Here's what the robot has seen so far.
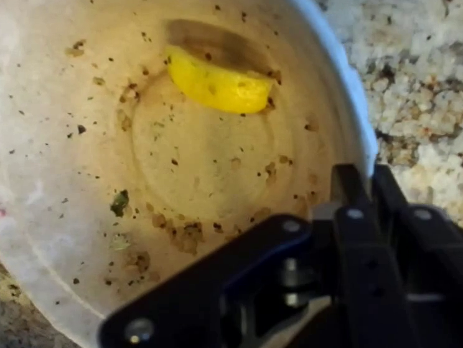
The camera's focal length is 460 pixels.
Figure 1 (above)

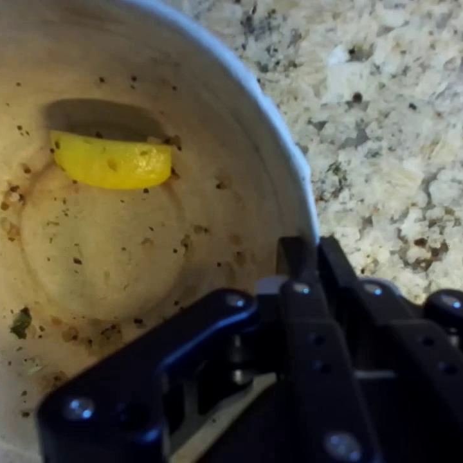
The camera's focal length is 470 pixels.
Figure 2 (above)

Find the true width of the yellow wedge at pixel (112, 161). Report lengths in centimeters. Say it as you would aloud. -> two centimetres
